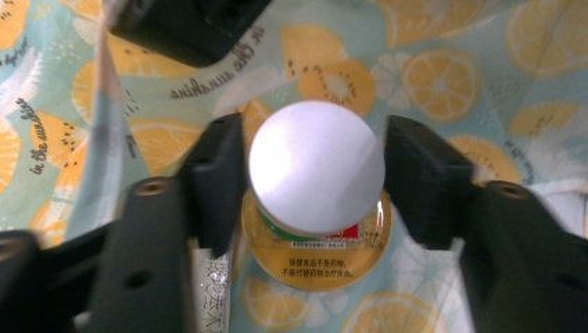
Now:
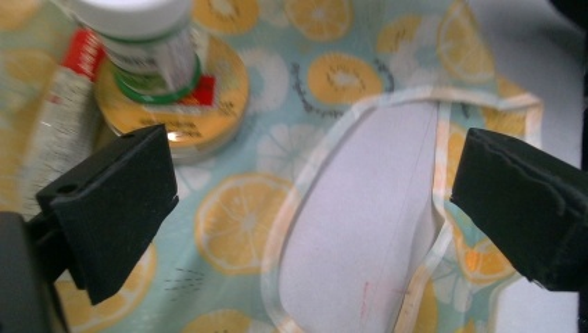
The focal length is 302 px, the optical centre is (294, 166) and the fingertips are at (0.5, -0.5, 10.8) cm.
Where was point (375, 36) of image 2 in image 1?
[508, 116]
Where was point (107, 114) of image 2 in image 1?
[258, 255]
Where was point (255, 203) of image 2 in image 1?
[394, 328]
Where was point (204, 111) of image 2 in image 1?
[350, 244]
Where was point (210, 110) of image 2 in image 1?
[355, 242]
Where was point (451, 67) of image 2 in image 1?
out of view
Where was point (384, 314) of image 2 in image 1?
out of view
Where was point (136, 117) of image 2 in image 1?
[285, 257]
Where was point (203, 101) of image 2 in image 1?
[349, 236]
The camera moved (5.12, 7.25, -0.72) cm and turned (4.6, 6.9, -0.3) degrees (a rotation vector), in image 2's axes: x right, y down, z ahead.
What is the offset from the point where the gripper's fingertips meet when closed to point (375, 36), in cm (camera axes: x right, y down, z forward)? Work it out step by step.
Same point in image 1: (508, 116)
Lens distortion: small
Corrected for the turn = (508, 116) rotated by (-4.6, -6.9, 0.3) degrees = (456, 144)
Parallax in y = 144 - 36 = 108 px
Pixels from centre = 144 - 166 = -22 px
Depth = (focal length × move down - pixels from centre × move ahead) / parallax = (302 × 7.25 - (-22) × (-0.72)) / 108 = (2189.5 - 15.84) / 108 = 2173.66 / 108 = 20.1 cm
Right of the camera = (x - centre x) × depth / focal length = (375 - 294) × 20.1 / 302 = 5.4 cm
Down from the camera = (y - centre y) × depth / focal length = (36 - 166) × 20.1 / 302 = -8.7 cm
From the fingertips = (right, down, depth) - fingertips = (5.4, -8.7, 20.1) - (0.5, -0.5, 10.8) = (4.9, -8.2, 9.3) cm
Would closing now pinch that exact spot? no
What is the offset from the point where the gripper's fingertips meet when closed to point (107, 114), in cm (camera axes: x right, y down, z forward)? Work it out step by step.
Same point in image 1: (258, 255)
Lens distortion: small
Corrected for the turn = (258, 255) rotated by (-4.6, -6.9, 0.3) degrees = (218, 284)
Parallax in y = 284 - 114 = 170 px
Pixels from centre = 284 - 166 = 118 px
Depth = (focal length × move down - pixels from centre × move ahead) / parallax = (302 × 7.25 - 118 × (-0.72)) / 170 = (2189.5 - (-84.96)) / 170 = 2274.46 / 170 = 13.4 cm
Right of the camera = (x - centre x) × depth / focal length = (107 - 294) × 13.4 / 302 = -8.3 cm
Down from the camera = (y - centre y) × depth / focal length = (114 - 166) × 13.4 / 302 = -2.3 cm
From the fingertips = (right, down, depth) - fingertips = (-8.3, -2.3, 13.4) - (0.5, -0.5, 10.8) = (-8.8, -1.8, 2.6) cm
Would closing now pinch that exact spot? no
